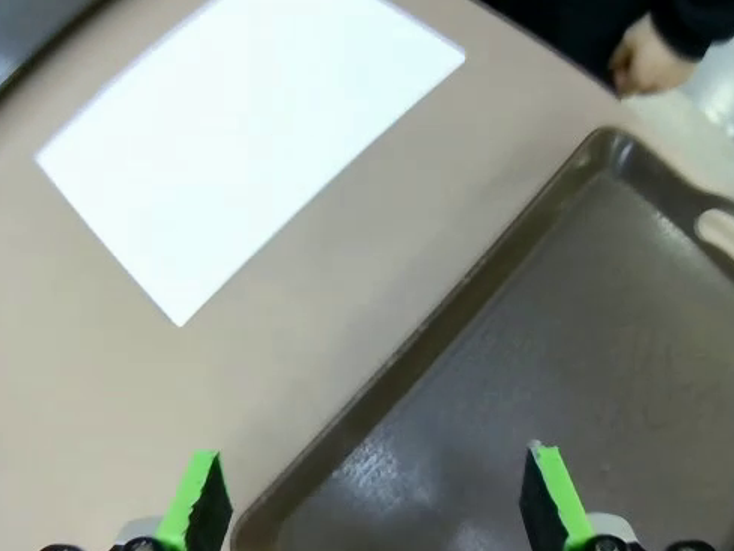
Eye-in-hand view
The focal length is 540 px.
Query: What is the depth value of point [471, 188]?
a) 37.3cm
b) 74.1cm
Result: a
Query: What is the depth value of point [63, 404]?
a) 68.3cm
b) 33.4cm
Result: b
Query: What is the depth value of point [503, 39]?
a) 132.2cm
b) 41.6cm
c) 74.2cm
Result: b
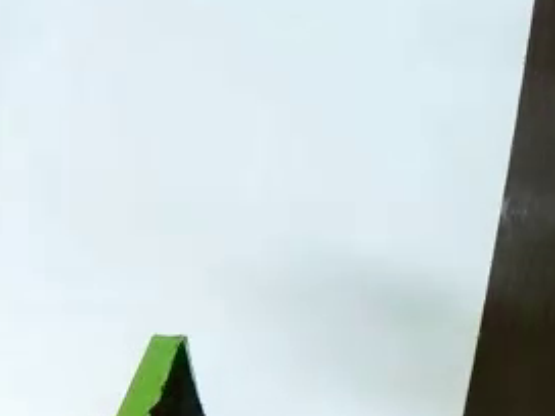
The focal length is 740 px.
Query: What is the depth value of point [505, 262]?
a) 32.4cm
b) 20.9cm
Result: b
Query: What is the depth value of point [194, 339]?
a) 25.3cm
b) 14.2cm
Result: a
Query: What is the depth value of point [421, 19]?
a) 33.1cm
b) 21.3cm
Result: b
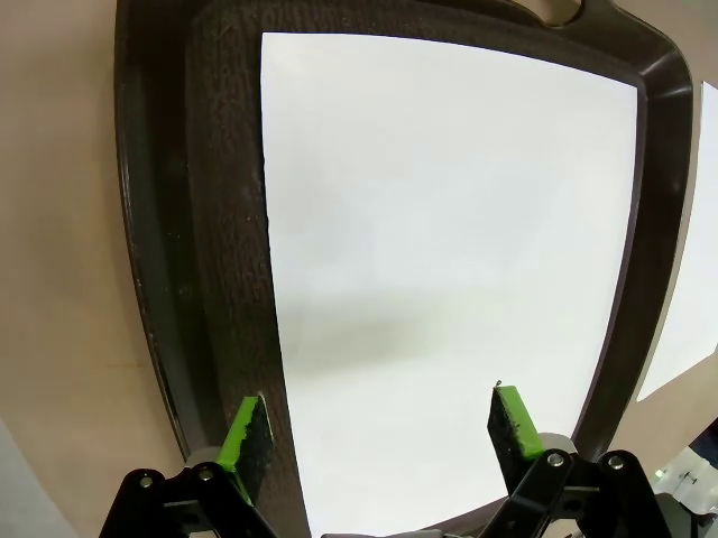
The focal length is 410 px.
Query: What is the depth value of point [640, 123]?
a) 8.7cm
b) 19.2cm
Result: b
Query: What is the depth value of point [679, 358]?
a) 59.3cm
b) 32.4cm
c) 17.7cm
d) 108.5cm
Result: b
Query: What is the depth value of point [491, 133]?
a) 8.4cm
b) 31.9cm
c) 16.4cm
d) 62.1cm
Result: c
